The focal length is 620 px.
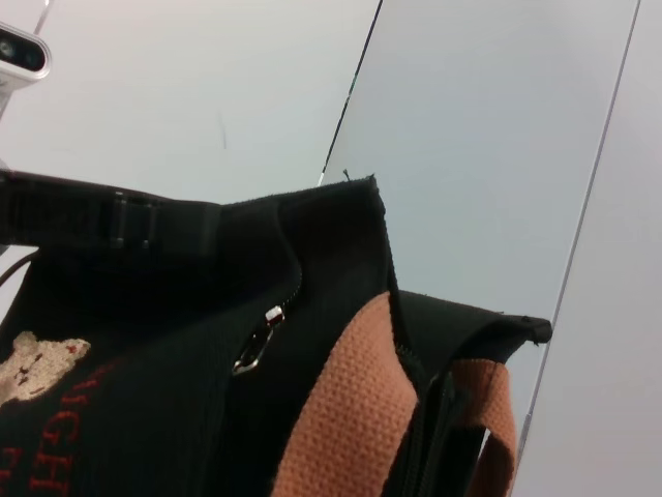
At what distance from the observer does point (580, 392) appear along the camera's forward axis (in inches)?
20.94

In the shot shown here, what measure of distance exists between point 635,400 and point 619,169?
207mm

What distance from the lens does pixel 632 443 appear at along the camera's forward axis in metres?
0.494

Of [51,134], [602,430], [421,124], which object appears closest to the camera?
[602,430]

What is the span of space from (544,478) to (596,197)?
25.4 centimetres

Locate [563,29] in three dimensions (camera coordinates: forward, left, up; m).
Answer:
(0.667, -0.237, 0.232)

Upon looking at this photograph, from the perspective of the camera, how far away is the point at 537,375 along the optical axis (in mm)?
560

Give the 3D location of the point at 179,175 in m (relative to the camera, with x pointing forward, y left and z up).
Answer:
(0.702, 0.177, 0.083)

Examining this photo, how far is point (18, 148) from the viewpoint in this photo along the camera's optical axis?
1.946 ft

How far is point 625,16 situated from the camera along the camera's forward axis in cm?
62.5

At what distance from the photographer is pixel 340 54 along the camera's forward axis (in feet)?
2.727

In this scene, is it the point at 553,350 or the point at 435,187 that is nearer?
the point at 553,350

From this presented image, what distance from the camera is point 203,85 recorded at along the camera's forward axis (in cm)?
71.0

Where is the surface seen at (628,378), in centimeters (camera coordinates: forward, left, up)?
(51.3, -23.5, -10.4)

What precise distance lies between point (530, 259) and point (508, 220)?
50mm

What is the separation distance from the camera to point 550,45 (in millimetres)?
670

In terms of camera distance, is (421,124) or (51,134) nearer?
(51,134)

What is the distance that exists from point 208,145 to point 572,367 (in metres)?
0.451

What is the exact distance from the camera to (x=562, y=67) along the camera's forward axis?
2.137ft

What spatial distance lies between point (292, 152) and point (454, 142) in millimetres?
209

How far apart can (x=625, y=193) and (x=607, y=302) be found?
0.335 ft

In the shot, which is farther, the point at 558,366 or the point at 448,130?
the point at 448,130

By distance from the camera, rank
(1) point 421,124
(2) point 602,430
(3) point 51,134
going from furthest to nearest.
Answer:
(1) point 421,124 → (3) point 51,134 → (2) point 602,430
